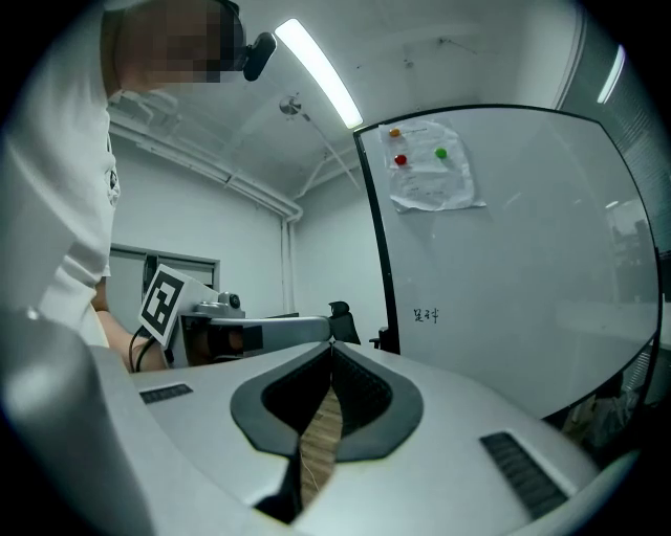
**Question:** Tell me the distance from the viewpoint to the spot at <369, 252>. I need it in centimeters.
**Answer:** 227.7

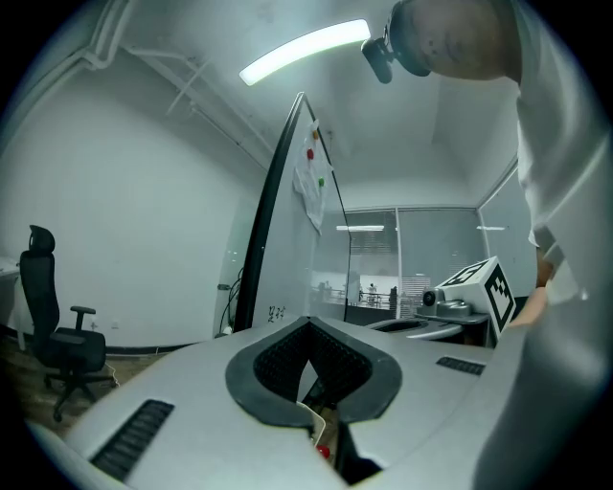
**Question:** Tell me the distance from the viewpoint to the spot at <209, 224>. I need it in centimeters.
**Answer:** 180.9

